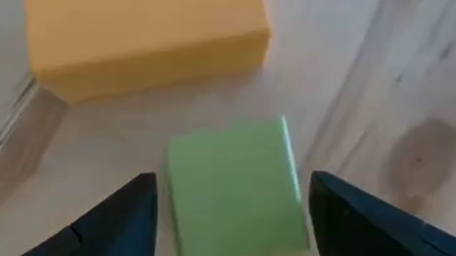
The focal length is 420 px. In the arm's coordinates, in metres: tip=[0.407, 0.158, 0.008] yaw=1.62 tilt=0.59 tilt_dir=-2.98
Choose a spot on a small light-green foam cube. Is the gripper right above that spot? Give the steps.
Small light-green foam cube: pixel (237, 192)
Where the gripper would land: (238, 190)
Error right in the image ≈ -0.001 m
Error up in the image ≈ -0.002 m
Image right, in the arm's axes = (cos(yaw), sin(yaw)) = (cos(1.62), sin(1.62)) = (-0.049, 0.999)
Image up, in the arm's axes = (-sin(yaw), cos(yaw)) = (-0.999, -0.049)
Move = error right * image right + error up * image up = -0.001 * (-0.049, 0.999) + (-0.002) * (-0.999, -0.049) = (0.002, -0.001) m
Goal = tip + move = (0.407, 0.158) + (0.002, -0.001) = (0.409, 0.157) m
Distance to move = sqrt(0.002^2 + (-0.001)^2) = 0.002 m
Lined up (within 0.02 m)? 0.002 < 0.02, so yes
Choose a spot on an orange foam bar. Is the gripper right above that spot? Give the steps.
Orange foam bar: pixel (149, 12)
Where the gripper would land: (238, 190)
Error right in the image ≈ -0.022 m
Error up in the image ≈ 0.042 m
Image right, in the arm's axes = (cos(yaw), sin(yaw)) = (cos(1.62), sin(1.62)) = (-0.049, 0.999)
Image up, in the arm's axes = (-sin(yaw), cos(yaw)) = (-0.999, -0.049)
Move = error right * image right + error up * image up = -0.022 * (-0.049, 0.999) + 0.042 * (-0.999, -0.049) = (-0.041, -0.024) m
Goal = tip + move = (0.407, 0.158) + (-0.041, -0.024) = (0.366, 0.134) m
Distance to move = sqrt((-0.041)^2 + (-0.024)^2) = 0.048 m
Lined up (within 0.02 m)? 0.048 >= 0.02, so no
